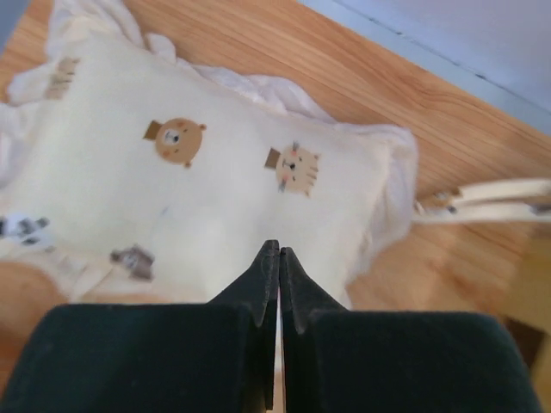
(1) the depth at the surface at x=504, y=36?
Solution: 21.8 centimetres
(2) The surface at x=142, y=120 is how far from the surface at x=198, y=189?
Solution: 4.9 centimetres
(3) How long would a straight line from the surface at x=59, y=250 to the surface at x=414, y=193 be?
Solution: 24.0 centimetres
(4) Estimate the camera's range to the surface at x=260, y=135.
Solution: 18.7 centimetres
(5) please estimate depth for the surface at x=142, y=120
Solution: 18.2 centimetres
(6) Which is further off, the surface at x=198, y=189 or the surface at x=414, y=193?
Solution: the surface at x=414, y=193
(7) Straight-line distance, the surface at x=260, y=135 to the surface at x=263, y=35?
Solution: 10.2 centimetres
